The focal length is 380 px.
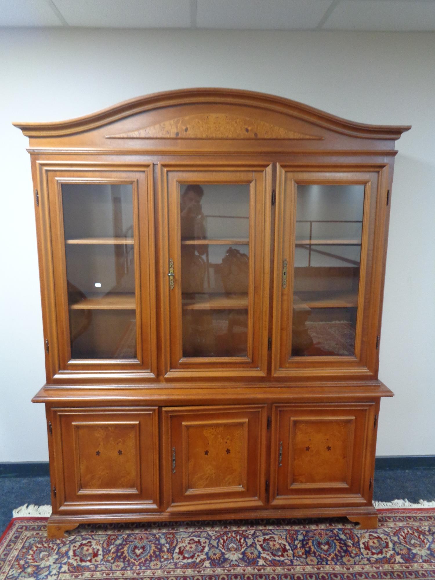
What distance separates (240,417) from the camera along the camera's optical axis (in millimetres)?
1638

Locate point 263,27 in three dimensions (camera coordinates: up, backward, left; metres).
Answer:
(1.22, -1.75, -0.22)

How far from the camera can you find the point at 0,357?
2.00m

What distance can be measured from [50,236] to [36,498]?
1360mm

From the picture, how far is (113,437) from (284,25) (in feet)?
6.60

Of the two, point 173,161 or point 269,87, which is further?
point 269,87

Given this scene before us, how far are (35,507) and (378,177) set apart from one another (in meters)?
2.19

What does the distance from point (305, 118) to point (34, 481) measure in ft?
7.39

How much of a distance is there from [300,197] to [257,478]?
4.08 ft

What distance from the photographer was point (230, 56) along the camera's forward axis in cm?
179

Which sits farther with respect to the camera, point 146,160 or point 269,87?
point 269,87

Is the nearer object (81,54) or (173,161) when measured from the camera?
(173,161)

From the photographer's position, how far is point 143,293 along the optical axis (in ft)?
5.13

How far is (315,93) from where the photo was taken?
6.04 feet

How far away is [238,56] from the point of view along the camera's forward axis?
1.80m

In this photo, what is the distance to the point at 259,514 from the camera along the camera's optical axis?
1695mm

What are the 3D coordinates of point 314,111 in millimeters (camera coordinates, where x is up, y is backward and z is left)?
(689, -1453, -375)

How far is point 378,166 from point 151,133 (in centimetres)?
92

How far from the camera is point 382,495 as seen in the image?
1.95 m

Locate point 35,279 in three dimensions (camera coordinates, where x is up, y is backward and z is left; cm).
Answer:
(5, -194, 94)

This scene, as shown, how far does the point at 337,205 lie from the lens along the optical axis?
1.59 metres
